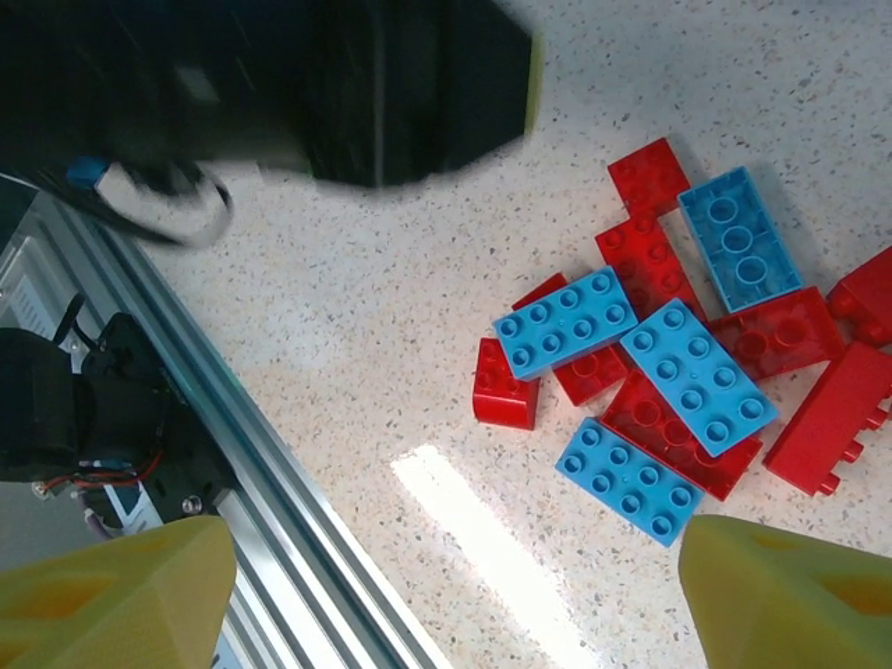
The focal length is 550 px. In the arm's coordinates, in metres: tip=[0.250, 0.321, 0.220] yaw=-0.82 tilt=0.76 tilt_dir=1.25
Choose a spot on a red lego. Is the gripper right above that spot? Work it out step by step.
Red lego: pixel (838, 410)
Spot straight below the gripper: (621, 479)
Gap right in the picture ~ 0.089 m
Gap up in the picture ~ 0.029 m
Picture right, in the arm's axes = (cos(yaw), sin(yaw)) = (cos(-0.82), sin(-0.82)) = (0.682, -0.731)
Picture up, in the arm's axes = (-sin(yaw), cos(yaw)) = (0.731, 0.682)
Move = gap right * picture right + gap up * picture up = 0.089 * (0.682, -0.731) + 0.029 * (0.731, 0.682) = (0.082, -0.045) m
New position = tip + move = (0.250, 0.321) + (0.082, -0.045) = (0.332, 0.276) m
Length of the move = sqrt(0.082**2 + (-0.045)**2) = 0.094 m
Lined up (within 0.02 m)? 0.094 >= 0.02, so no
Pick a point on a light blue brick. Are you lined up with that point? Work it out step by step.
Light blue brick: pixel (583, 317)
Spot straight below the gripper: (621, 479)
Gap right in the picture ~ -0.009 m
Gap up in the picture ~ 0.075 m
Picture right, in the arm's axes = (cos(yaw), sin(yaw)) = (cos(-0.82), sin(-0.82)) = (0.682, -0.731)
Picture up, in the arm's axes = (-sin(yaw), cos(yaw)) = (0.731, 0.682)
Move = gap right * picture right + gap up * picture up = -0.009 * (0.682, -0.731) + 0.075 * (0.731, 0.682) = (0.049, 0.058) m
New position = tip + move = (0.250, 0.321) + (0.049, 0.058) = (0.299, 0.379) m
Length of the move = sqrt(0.049**2 + 0.058**2) = 0.076 m
Lined up (within 0.02 m)? 0.076 >= 0.02, so no
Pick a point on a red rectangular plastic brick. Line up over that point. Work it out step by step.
Red rectangular plastic brick: pixel (639, 414)
Spot straight below the gripper: (621, 479)
Gap right in the picture ~ 0.010 m
Gap up in the picture ~ 0.030 m
Picture right, in the arm's axes = (cos(yaw), sin(yaw)) = (cos(-0.82), sin(-0.82)) = (0.682, -0.731)
Picture up, in the arm's axes = (-sin(yaw), cos(yaw)) = (0.731, 0.682)
Move = gap right * picture right + gap up * picture up = 0.010 * (0.682, -0.731) + 0.030 * (0.731, 0.682) = (0.029, 0.013) m
New position = tip + move = (0.250, 0.321) + (0.029, 0.013) = (0.279, 0.334) m
Length of the move = sqrt(0.029**2 + 0.013**2) = 0.032 m
Lined up before the move (within 0.02 m)? 0.032 >= 0.02, so no
